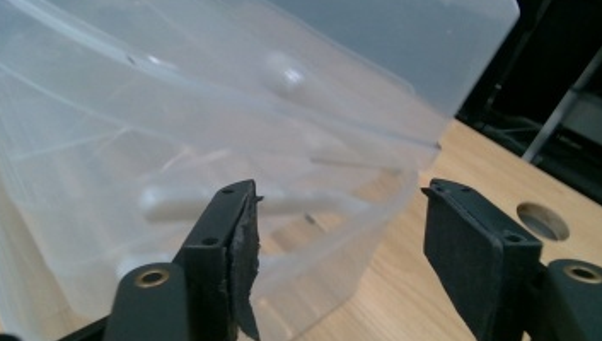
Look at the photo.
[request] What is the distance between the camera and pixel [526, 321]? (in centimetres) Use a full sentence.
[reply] Measured from the camera, pixel [526, 321] is 7.0 cm away.
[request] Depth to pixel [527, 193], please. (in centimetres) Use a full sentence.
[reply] Pixel [527, 193] lies at roughly 36.9 cm from the camera.
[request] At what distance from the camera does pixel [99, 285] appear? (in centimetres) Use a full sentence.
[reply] From where the picture was taken, pixel [99, 285] is about 23.1 cm away.
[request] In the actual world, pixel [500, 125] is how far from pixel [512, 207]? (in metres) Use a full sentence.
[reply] The straight-line distance between pixel [500, 125] and pixel [512, 207] is 1.693 m.
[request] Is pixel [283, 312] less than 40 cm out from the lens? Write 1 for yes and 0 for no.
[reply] 1
